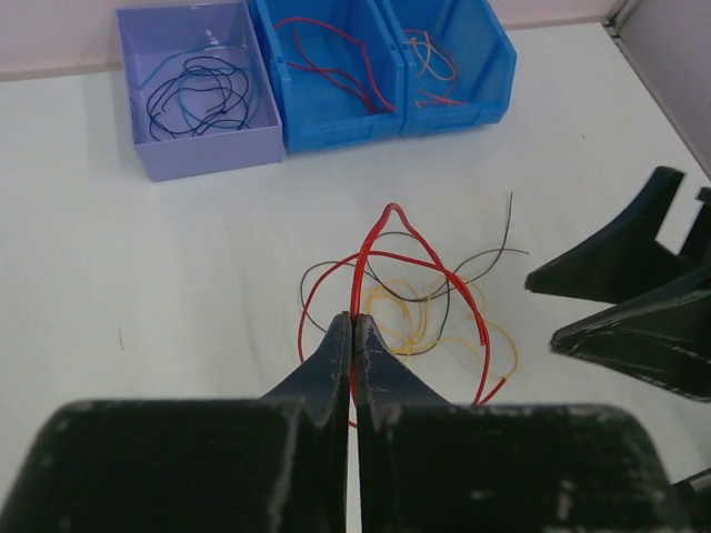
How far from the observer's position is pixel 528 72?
71.4 cm

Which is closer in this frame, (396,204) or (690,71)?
(396,204)

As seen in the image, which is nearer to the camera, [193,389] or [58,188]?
[193,389]

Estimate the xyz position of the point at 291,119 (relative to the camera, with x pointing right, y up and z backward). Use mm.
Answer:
(-81, 180, -518)

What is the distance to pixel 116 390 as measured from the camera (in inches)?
17.35

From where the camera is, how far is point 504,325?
527mm

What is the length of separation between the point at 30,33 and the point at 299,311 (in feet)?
1.659

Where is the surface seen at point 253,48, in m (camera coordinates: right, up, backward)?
(-0.142, 0.298, -0.579)

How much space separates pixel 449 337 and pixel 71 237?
1.492ft

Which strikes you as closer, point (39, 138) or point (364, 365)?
point (364, 365)

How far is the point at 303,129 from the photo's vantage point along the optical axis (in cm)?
53.4

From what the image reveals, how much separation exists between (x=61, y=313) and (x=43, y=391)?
0.081m

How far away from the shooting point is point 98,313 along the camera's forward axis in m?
0.468

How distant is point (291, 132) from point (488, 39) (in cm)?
30.9

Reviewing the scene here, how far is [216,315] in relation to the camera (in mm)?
485

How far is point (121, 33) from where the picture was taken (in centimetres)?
55.0

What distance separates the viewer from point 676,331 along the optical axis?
0.227 meters
